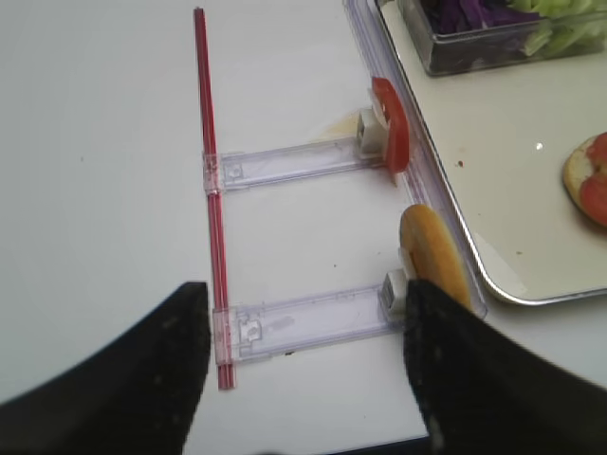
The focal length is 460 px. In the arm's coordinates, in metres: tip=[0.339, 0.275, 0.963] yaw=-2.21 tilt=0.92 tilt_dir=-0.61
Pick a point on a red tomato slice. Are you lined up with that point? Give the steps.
Red tomato slice: at (593, 191)
Where the gripper would land if lowered vertically: (314, 417)
Error right in the picture ≈ 0.211 m
Error up in the picture ≈ 0.149 m
Picture right, in the arm's axes = (cos(yaw), sin(yaw)) = (cos(-2.21), sin(-2.21)) = (-0.597, -0.803)
Picture up, in the arm's axes = (-sin(yaw), cos(yaw)) = (0.803, -0.597)
Move = error right × picture right + error up × picture up = 0.211 × (-0.597, -0.803) + 0.149 × (0.803, -0.597) = (-0.006, -0.258) m
Goal = tip + move = (0.339, 0.275) + (-0.006, -0.258) = (0.333, 0.017) m
Length of the move = √((-0.006)² + (-0.258)²) = 0.258 m
Lined up (within 0.02 m)? 0.258 ≥ 0.02, so no
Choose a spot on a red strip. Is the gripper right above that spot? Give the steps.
Red strip: at (213, 199)
Where the gripper would land if lowered vertically: (314, 417)
Error right in the picture ≈ -0.081 m
Error up in the picture ≈ 0.166 m
Picture right, in the arm's axes = (cos(yaw), sin(yaw)) = (cos(-2.21), sin(-2.21)) = (-0.597, -0.803)
Picture up, in the arm's axes = (-sin(yaw), cos(yaw)) = (0.803, -0.597)
Move = error right × picture right + error up × picture up = -0.081 × (-0.597, -0.803) + 0.166 × (0.803, -0.597) = (0.182, -0.034) m
Goal = tip + move = (0.339, 0.275) + (0.182, -0.034) = (0.521, 0.241) m
Length of the move = √(0.182² + (-0.034)²) = 0.185 m
Lined up (within 0.02 m)? 0.185 ≥ 0.02, so no
